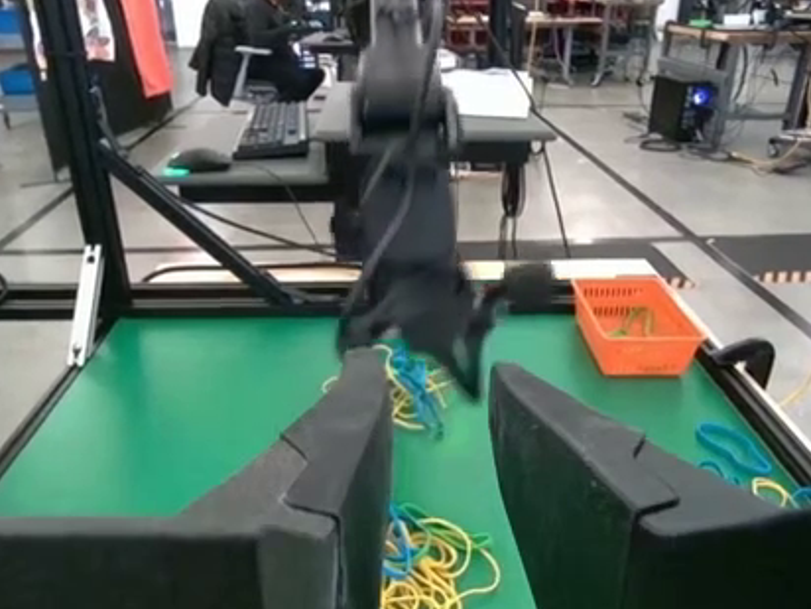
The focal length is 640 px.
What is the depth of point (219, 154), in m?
1.217
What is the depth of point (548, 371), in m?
0.720
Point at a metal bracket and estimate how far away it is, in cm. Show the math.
Pixel: (91, 261)
Opposite edges: (77, 367), (96, 244)
Size in pixels = √((96 − 77)² + (367 − 244)²) = 124 px
Real size ≈ 15.2 cm
Depth = focal length × real size / size in pixels = 640 × 15.2 / 124 = 78.5 cm
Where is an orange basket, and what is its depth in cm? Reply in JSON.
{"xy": [617, 312], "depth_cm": 81.5}
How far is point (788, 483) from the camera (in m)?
0.555
